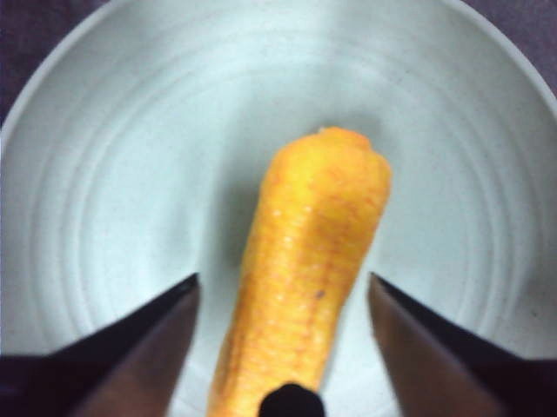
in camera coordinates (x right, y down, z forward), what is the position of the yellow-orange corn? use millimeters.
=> [11, -6, 111]
